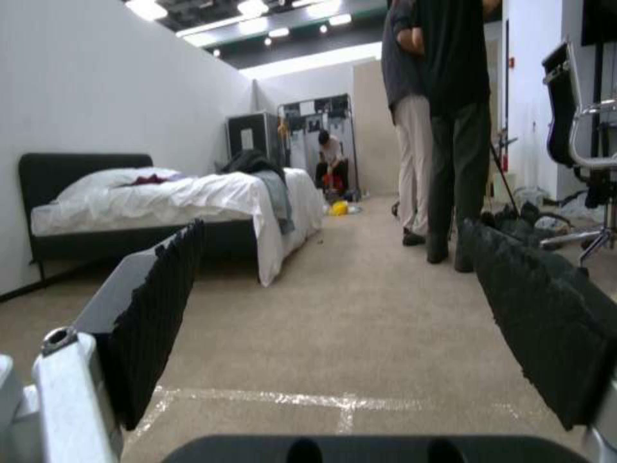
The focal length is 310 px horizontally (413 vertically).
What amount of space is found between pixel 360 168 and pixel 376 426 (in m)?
4.901

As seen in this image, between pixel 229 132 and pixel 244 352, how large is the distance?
15.126 feet

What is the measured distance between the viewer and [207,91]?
15.852 ft

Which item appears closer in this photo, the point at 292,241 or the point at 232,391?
the point at 232,391

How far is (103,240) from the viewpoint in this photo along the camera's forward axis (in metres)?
2.268

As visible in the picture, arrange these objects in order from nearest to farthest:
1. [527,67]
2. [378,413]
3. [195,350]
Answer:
[378,413] < [195,350] < [527,67]

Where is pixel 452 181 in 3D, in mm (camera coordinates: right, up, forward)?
(908, 240, 1975)

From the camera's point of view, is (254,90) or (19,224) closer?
(19,224)

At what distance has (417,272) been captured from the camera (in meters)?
1.914

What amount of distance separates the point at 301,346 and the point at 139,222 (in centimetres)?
150.0

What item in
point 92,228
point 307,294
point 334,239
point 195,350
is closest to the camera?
point 195,350

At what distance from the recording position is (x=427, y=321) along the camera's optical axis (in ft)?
4.489

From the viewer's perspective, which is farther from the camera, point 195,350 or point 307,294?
point 307,294

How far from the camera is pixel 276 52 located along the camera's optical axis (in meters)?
7.778

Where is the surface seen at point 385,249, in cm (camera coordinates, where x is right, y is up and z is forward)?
(59.1, -10.3, 240.5)

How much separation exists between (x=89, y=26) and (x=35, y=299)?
2042 millimetres

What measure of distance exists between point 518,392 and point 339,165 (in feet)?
14.542

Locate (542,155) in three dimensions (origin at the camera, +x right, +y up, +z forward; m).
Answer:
(2.614, 0.638, 3.464)

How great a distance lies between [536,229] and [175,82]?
4.178 m

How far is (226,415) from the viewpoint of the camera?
987 millimetres

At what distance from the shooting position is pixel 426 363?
111.7 cm

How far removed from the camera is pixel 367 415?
0.926 m

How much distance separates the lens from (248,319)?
157.7 cm
